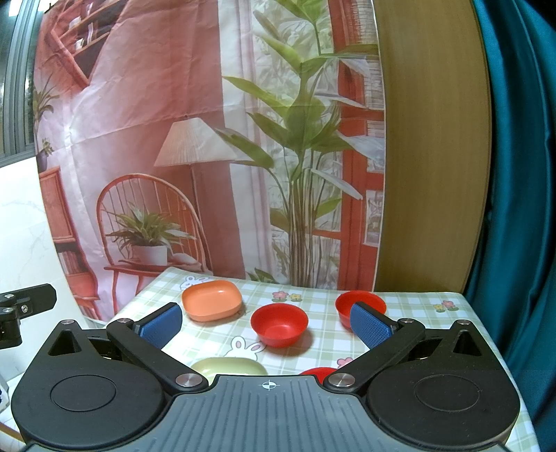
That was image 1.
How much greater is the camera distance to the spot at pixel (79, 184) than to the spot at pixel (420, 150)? around 0.179 m
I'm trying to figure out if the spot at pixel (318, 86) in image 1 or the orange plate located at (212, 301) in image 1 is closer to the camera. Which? the spot at pixel (318, 86) in image 1
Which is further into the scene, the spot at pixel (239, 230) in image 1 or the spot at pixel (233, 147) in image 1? the spot at pixel (239, 230) in image 1
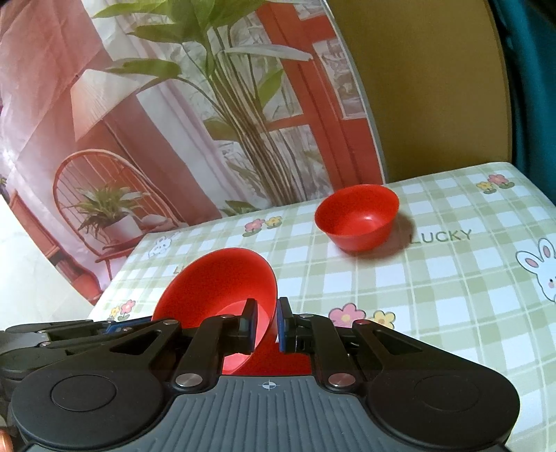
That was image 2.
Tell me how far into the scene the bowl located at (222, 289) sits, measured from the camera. around 0.206 m
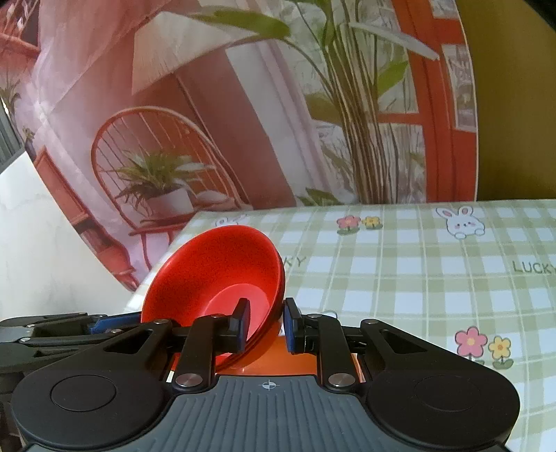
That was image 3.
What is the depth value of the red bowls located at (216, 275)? around 0.201 m
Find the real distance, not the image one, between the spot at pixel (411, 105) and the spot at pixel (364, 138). around 0.106 m
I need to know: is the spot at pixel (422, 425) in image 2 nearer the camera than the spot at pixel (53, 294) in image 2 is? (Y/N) Y
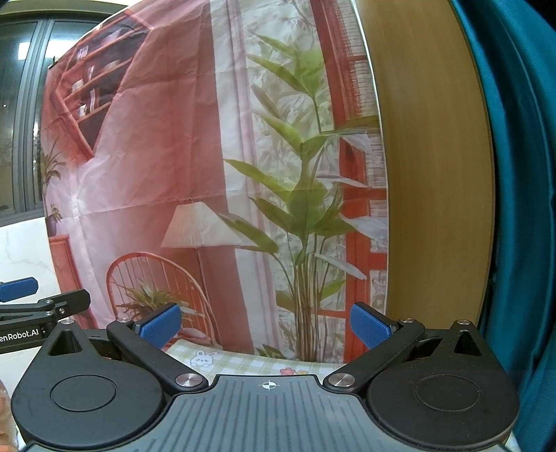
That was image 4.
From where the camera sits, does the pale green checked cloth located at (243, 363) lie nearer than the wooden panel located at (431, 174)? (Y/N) N
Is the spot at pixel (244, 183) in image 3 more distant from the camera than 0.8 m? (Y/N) N
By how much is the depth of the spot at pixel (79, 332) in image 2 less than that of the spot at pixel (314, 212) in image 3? 0.337 m
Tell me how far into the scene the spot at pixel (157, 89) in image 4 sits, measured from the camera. around 0.591 m
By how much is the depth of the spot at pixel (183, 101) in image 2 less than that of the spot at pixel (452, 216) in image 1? 0.139 m
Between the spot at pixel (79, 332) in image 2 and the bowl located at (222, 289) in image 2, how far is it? around 0.127 m
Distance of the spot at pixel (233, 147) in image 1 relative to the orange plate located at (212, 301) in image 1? around 0.396 m
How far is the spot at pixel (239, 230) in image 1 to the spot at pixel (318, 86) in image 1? around 0.437 m
